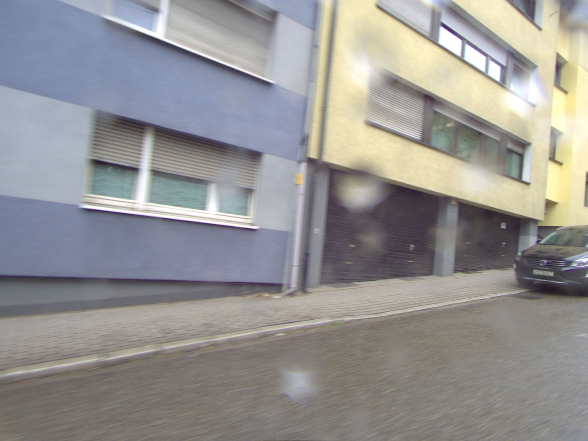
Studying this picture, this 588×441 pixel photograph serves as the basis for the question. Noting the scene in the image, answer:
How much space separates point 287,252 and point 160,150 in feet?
9.77

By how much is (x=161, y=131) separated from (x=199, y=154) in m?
0.75

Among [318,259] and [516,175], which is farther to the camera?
[516,175]

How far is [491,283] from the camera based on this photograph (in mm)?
9511

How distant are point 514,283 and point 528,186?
5.24 meters

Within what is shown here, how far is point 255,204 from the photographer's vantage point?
714 centimetres

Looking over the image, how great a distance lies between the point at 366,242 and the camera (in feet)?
30.6

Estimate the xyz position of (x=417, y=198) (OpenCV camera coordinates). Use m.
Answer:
(3.54, -0.60, 10.35)

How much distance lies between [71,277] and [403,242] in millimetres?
7958

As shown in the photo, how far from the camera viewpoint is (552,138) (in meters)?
15.4

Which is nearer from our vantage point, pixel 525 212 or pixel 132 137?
pixel 132 137

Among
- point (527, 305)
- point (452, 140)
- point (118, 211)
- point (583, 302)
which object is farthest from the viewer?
point (452, 140)

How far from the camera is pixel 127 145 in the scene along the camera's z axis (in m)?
5.97

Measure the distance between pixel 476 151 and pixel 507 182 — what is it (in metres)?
1.71

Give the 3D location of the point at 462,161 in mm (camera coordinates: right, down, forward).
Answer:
(5053, -1706, 10782)

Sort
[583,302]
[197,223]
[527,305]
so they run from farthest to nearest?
[527,305], [583,302], [197,223]

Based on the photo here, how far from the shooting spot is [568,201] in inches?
592

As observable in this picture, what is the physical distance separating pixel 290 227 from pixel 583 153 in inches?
619

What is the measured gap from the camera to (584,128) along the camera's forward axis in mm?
15866

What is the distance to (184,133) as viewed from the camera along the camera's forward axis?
641 cm

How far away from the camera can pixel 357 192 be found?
30.1 feet

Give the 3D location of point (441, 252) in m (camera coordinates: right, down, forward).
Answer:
(4.37, 0.90, 10.66)

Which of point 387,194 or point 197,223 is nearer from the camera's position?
point 197,223
